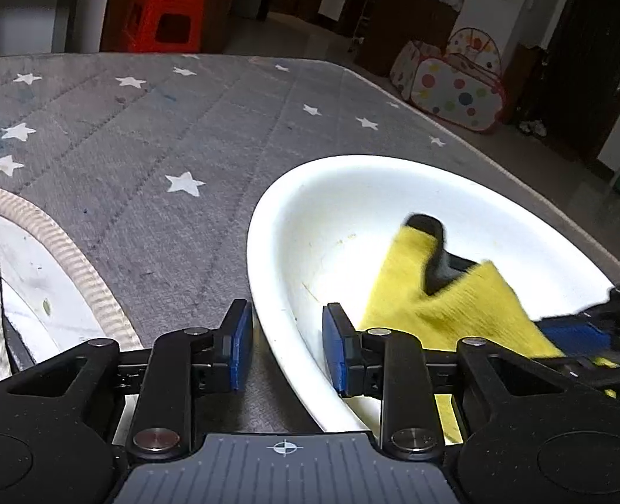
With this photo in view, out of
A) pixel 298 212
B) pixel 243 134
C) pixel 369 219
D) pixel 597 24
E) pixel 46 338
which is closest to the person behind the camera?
pixel 46 338

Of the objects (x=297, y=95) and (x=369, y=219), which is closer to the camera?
(x=369, y=219)

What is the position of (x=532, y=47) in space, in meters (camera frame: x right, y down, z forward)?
(2.378, -2.057, 3.795)

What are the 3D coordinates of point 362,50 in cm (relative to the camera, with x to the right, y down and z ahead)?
(50.7, -185.9, 376.5)

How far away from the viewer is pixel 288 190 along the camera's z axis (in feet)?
0.578

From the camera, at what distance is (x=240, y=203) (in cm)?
23.6

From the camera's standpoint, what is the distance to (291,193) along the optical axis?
17.6 cm

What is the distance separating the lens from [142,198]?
0.692ft

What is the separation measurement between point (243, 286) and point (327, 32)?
16.774 feet

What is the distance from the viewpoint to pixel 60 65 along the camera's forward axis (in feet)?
1.035

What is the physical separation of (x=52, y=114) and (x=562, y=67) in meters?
5.064

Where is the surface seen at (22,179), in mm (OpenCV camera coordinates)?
(-148, -34, 189)

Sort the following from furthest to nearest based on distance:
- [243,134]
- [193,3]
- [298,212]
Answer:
[193,3]
[243,134]
[298,212]

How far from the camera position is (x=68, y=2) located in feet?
4.897

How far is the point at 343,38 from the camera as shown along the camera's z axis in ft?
15.272

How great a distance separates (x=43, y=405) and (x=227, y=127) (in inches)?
10.61

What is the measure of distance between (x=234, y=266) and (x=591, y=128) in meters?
5.034

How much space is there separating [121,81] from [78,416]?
325mm

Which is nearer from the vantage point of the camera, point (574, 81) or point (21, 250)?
point (21, 250)

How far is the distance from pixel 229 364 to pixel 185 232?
11.5cm

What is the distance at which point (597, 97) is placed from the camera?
3.774 metres

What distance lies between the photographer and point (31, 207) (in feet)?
0.578
